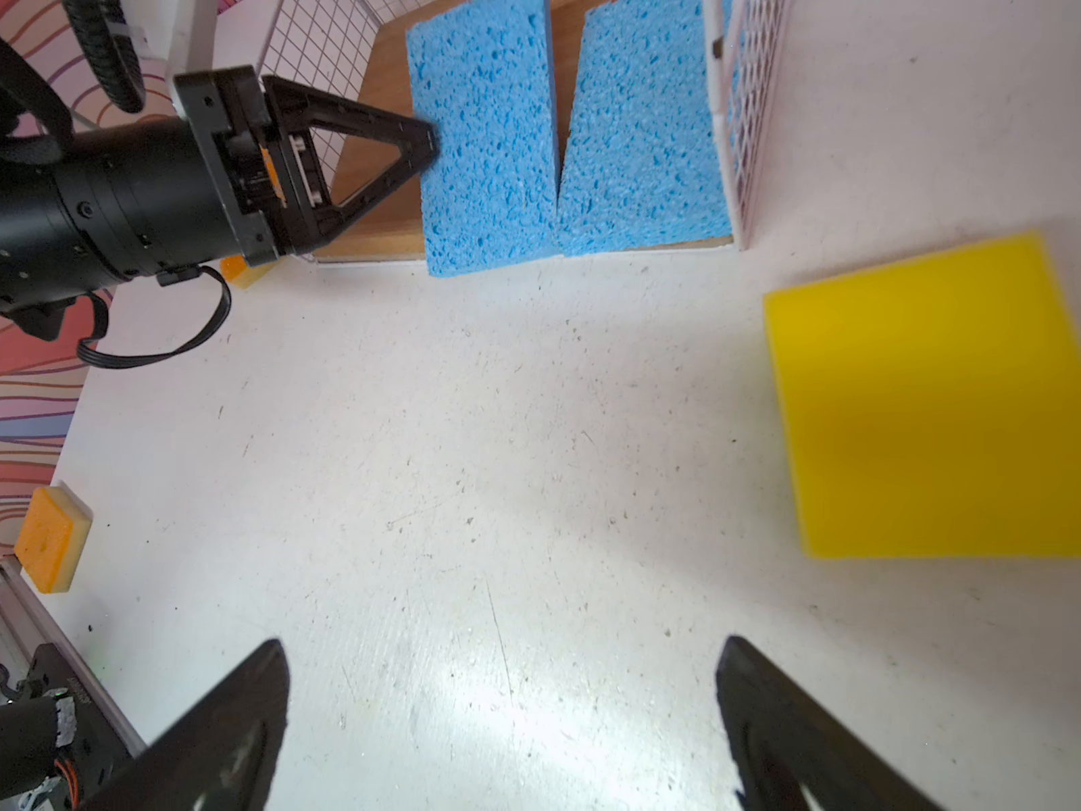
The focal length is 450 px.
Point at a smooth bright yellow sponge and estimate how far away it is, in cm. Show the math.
Location: (951, 449)
Edges: (915, 259), (978, 555)
Size in pixels = sqrt((978 - 915)^2 + (555 - 259)^2) = 303 px
Physical size: about 8.3 cm
Distance = focal length * physical size / size in pixels = 450 * 8.3 / 303 = 12.3 cm
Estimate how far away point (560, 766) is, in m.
0.189
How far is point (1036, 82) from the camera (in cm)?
16.0
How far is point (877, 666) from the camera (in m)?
0.148
